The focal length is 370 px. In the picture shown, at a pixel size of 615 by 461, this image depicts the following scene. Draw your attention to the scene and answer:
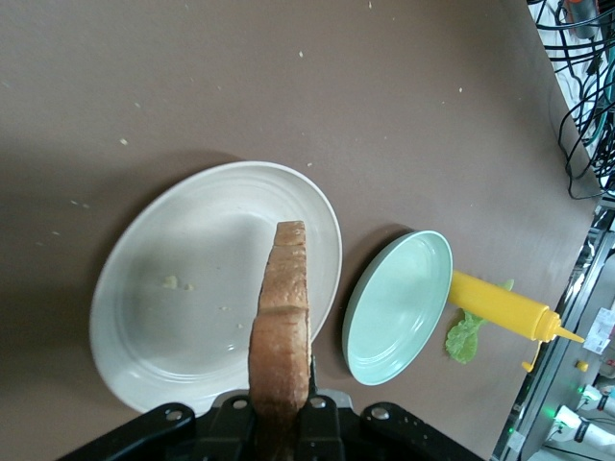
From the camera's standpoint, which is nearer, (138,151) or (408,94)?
(138,151)

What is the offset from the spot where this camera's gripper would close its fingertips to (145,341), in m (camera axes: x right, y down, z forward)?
(-0.098, 0.007, 0.077)

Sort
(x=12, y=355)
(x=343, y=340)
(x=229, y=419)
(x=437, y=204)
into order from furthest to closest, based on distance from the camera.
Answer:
(x=437, y=204)
(x=343, y=340)
(x=12, y=355)
(x=229, y=419)

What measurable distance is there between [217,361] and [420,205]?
0.288 metres

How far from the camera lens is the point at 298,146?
0.293m

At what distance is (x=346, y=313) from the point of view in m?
0.397

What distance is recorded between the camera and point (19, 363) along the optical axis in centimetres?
20.9

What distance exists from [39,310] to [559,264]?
1183 mm

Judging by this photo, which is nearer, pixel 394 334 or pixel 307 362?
pixel 307 362

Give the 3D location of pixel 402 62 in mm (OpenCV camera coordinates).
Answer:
(85, -160, 345)

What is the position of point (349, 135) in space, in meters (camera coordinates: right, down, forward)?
(0.034, -0.087, 0.328)

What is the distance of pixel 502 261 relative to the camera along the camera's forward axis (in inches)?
27.49

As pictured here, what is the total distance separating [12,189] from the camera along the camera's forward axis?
18.4cm

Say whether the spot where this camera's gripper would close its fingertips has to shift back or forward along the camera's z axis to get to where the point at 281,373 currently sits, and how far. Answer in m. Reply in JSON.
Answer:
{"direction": "back", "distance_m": 0.053}

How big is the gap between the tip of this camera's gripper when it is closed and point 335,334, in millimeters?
250

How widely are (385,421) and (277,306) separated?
4.9 cm

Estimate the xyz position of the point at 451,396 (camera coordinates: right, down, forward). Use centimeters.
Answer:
(27.9, 32.2, 73.7)

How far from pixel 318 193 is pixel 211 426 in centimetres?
21.6

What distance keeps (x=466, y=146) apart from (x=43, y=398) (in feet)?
1.594

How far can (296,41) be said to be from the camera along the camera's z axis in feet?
0.867

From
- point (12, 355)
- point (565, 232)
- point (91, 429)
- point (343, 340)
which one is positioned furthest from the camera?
point (565, 232)

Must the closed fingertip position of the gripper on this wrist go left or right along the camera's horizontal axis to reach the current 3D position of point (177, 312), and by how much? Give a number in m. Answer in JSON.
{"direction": "left", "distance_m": 0.080}

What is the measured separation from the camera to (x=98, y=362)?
0.703 feet

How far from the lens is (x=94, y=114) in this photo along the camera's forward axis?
19.7 cm

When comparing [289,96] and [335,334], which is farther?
[335,334]

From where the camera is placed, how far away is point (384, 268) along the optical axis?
0.418 metres

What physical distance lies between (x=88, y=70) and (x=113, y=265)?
103 millimetres
